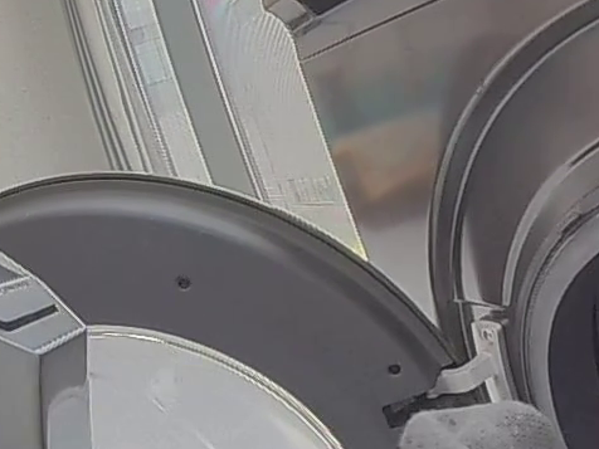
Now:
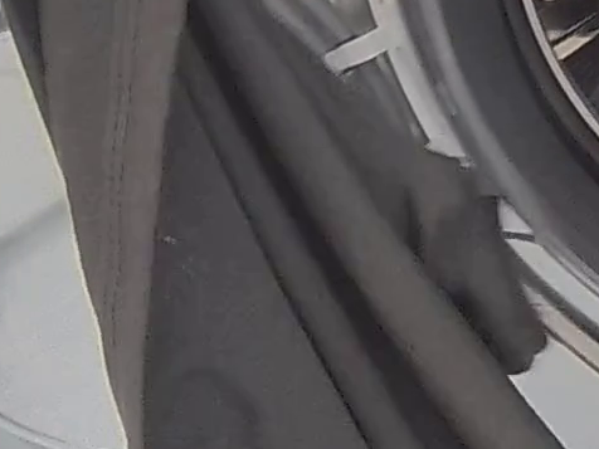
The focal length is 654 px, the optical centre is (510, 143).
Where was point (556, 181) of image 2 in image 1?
out of view
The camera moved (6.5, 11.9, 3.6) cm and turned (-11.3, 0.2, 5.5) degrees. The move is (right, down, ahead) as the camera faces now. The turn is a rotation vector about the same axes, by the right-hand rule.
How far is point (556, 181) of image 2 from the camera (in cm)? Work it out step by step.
In image 1: out of view, so can't triangulate
Estimated depth ~ 38.3 cm
